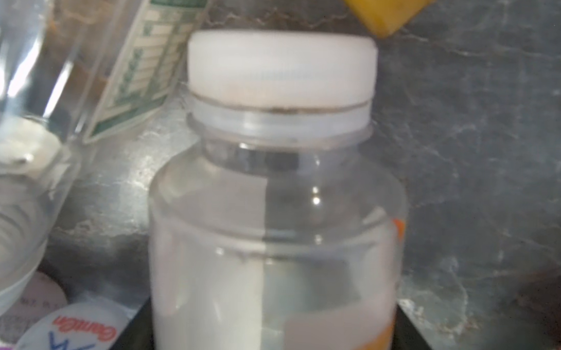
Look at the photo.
At what distance from the camera does point (182, 20) appear in millimeters? Use a full sentence.
Point (182, 20) appears at a camera distance of 71 mm.
Say which is more distant from the camera: point (411, 147) or point (111, 290). Use a full sentence.
Of point (411, 147) and point (111, 290), the one farther from the camera is point (111, 290).
How much extra depth does point (440, 70) have over point (145, 3) in millimeters? Use a full sentence.
From the viewpoint, point (440, 70) is farther than point (145, 3) by approximately 42 mm.
